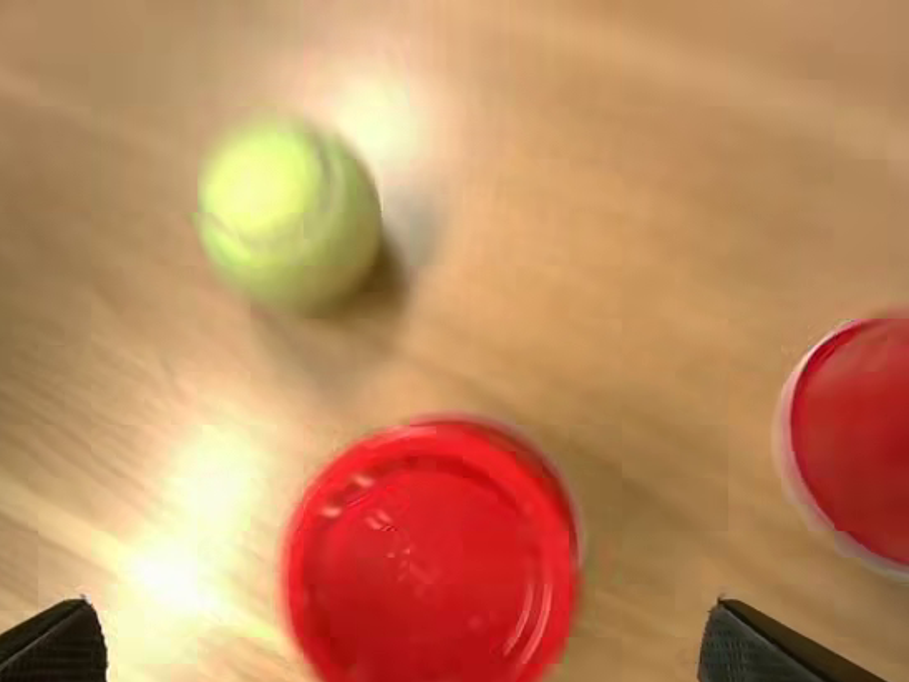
How wide is the uncovered ball at x=291, y=211 where the fingers would close on it?
6.4 cm

Of the uncovered ball at x=291, y=211 and the inverted red cup at x=430, y=573, which lies nearer to the camera?
The inverted red cup

